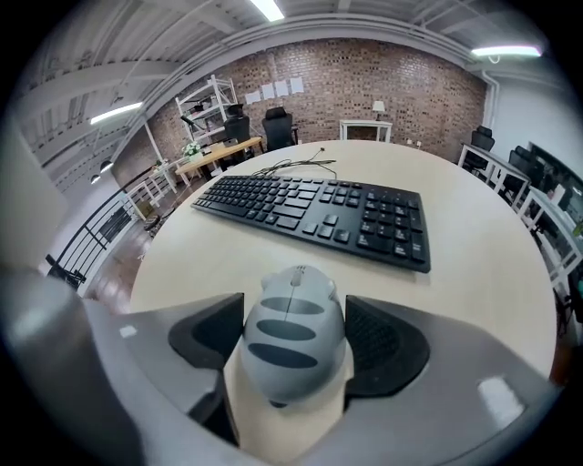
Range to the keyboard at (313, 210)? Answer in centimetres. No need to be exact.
Approximately 18 centimetres.
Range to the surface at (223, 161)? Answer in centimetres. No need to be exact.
Approximately 149 centimetres.
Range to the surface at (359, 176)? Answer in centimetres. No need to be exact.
Approximately 27 centimetres.
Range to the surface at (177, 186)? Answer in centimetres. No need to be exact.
Approximately 339 centimetres.
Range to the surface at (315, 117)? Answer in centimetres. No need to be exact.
Approximately 211 centimetres.
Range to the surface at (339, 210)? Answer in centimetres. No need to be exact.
Approximately 17 centimetres.
